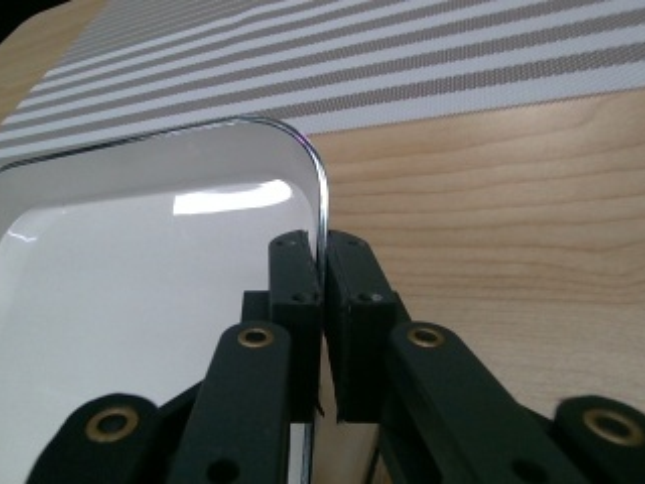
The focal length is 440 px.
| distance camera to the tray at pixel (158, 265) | 0.155 metres. |
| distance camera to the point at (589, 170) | 0.152 metres. |
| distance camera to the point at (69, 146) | 0.285 metres. |
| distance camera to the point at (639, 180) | 0.145 metres. |
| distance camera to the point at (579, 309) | 0.127 metres. |
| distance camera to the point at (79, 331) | 0.148 metres. |
